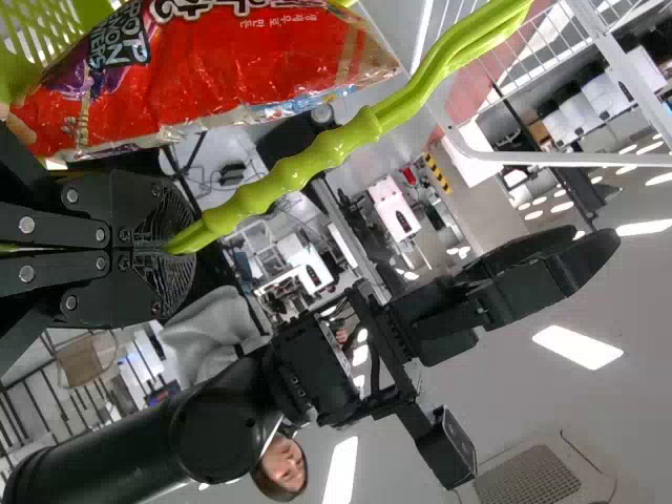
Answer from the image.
Q1. Locate a red bag and estimate the distance from the camera (millimetres).
A1. x=231, y=63, 216 mm

Q2. What's the distance from my viewpoint to the spot at x=203, y=469? No need to be exact. Tell me briefly.
A2. Its depth is about 292 mm.

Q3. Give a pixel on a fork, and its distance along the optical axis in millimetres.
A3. I don't see a fork.

Q4. What distance is the spot at x=231, y=69 from the camera at? No need to be exact. Tell me briefly.
A4. It's about 217 mm away.

